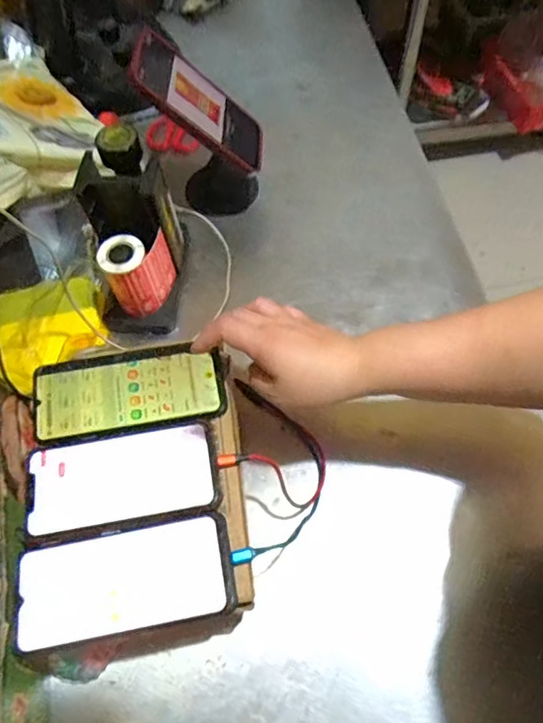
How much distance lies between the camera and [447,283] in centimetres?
64.3

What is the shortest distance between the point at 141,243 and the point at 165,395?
0.17 meters

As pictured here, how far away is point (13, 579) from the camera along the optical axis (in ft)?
1.38

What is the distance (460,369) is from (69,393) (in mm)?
325

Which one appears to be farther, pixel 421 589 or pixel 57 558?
pixel 421 589

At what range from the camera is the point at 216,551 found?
0.43 metres

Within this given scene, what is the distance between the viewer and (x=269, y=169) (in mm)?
728

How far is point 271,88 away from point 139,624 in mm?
762

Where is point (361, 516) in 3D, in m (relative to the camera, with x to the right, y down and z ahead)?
(0.085, 0.146, 0.527)

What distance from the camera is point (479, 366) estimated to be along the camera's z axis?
0.40 metres

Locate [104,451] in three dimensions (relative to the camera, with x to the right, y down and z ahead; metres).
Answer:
(-0.140, 0.075, 0.468)

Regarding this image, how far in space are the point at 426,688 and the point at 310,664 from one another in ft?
0.32

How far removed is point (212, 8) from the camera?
919mm

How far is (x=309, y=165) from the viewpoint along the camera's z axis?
0.74m

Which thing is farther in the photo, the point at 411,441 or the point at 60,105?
the point at 60,105

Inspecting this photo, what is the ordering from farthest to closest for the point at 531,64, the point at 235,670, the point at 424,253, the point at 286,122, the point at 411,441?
1. the point at 531,64
2. the point at 286,122
3. the point at 424,253
4. the point at 411,441
5. the point at 235,670

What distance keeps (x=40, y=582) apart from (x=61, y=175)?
1.357 feet

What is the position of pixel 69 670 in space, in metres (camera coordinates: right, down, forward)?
(-0.166, 0.255, 0.461)

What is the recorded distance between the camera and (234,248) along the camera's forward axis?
671mm

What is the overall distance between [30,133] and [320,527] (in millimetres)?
492

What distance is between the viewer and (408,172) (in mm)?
727

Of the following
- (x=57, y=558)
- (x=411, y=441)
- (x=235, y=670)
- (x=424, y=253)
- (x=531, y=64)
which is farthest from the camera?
(x=531, y=64)

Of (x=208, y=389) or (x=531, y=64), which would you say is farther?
(x=531, y=64)
